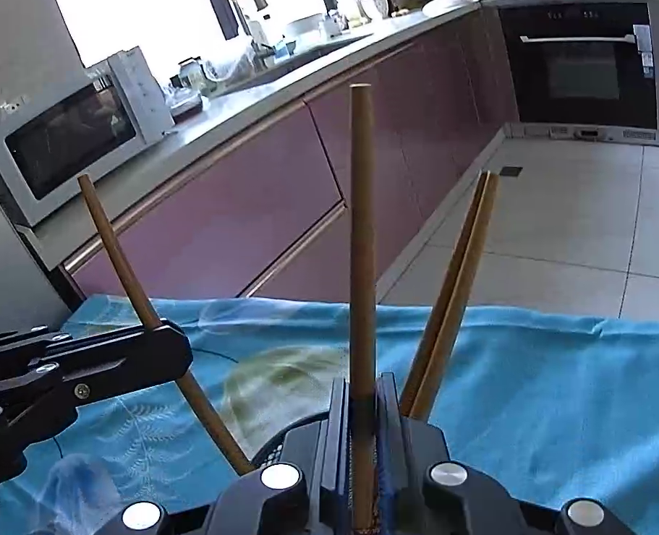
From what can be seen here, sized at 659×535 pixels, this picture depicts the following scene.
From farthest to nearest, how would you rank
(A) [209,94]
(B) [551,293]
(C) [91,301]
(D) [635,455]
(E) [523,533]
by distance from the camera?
(A) [209,94] > (B) [551,293] > (C) [91,301] > (D) [635,455] > (E) [523,533]

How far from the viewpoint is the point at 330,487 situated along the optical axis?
0.074m

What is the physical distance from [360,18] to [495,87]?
0.790 m

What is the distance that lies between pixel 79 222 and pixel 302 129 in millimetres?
613

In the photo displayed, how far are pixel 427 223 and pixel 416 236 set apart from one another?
0.309 feet

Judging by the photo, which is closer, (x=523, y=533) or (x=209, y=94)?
(x=523, y=533)

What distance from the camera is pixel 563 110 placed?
76.83 inches

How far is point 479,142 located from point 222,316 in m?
1.873

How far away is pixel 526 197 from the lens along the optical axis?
68.85 inches

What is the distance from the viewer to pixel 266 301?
43.1cm

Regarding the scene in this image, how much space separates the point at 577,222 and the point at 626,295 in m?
0.437

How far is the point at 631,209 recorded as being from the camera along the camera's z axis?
1.442 m

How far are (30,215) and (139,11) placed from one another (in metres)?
0.979

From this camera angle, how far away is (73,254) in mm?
723

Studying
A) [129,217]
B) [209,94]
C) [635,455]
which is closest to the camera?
[635,455]

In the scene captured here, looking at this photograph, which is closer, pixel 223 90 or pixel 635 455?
pixel 635 455

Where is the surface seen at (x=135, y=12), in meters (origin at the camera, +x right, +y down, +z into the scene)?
(-0.720, -0.931, 1.319)

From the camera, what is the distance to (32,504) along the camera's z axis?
31.8cm

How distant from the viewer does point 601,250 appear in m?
1.337

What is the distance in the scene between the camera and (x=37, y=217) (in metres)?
0.818

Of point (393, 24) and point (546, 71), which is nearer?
point (393, 24)

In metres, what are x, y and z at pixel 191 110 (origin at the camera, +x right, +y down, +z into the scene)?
(-0.407, -0.459, 1.199)

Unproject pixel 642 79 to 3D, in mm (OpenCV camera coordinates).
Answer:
(1435, -898, 1557)
